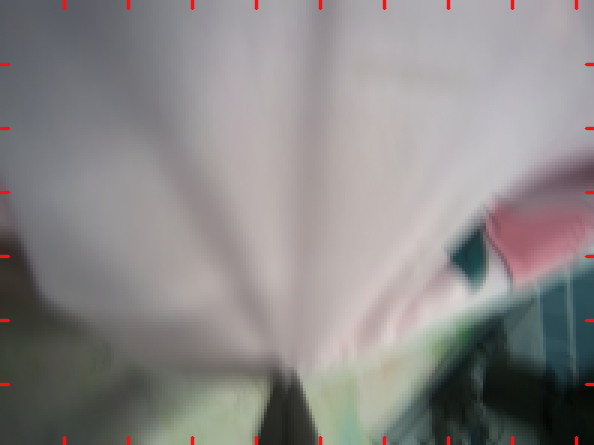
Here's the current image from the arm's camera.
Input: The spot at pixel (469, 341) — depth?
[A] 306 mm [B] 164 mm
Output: A
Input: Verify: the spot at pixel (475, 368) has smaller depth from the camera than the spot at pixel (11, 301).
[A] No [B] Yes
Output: A
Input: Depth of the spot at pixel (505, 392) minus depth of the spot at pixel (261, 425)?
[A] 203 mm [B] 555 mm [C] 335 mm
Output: A
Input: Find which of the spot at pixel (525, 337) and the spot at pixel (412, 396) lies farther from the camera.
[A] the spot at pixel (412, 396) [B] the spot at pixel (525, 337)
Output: B
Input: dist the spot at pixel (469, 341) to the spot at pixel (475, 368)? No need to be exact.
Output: 28 mm
